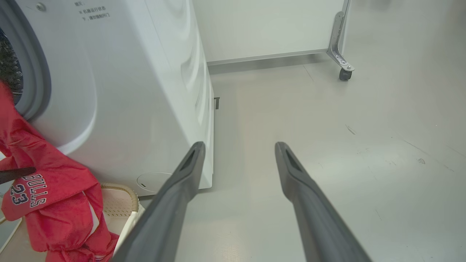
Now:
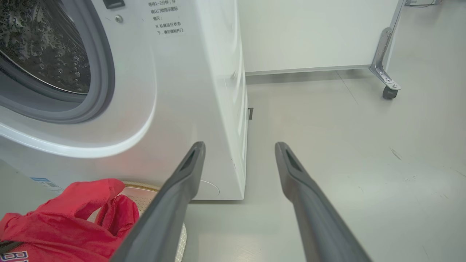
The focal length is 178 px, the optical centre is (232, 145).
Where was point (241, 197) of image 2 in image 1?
[209, 185]
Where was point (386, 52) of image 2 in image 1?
[340, 36]
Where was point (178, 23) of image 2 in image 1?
[103, 8]
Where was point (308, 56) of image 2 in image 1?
[268, 42]
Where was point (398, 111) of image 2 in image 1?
[353, 91]
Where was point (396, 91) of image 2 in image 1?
[350, 72]
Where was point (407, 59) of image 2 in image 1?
[361, 41]
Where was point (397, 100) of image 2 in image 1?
[352, 81]
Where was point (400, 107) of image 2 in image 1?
[354, 87]
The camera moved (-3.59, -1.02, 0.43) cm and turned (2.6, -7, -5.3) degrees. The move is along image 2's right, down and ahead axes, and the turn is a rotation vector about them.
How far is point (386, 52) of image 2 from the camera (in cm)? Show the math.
In image 1: (340, 36)
Lens distortion: too large to triangulate
Depth by eye: about 71.0 cm
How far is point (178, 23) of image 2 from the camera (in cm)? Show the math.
In image 1: (103, 8)
Lens distortion: too large to triangulate
Depth by eye: about 18.2 cm
